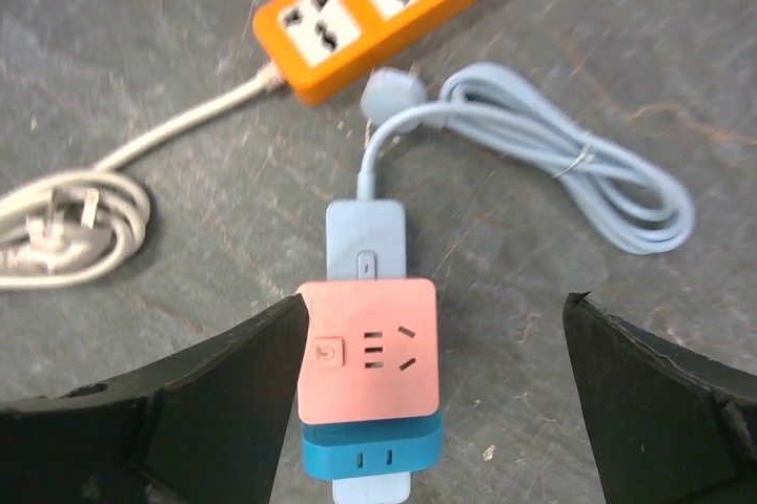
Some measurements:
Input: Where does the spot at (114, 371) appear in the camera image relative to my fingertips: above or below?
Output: Below.
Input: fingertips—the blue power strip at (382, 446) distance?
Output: 85 mm.
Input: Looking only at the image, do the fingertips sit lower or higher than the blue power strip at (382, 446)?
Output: Higher.
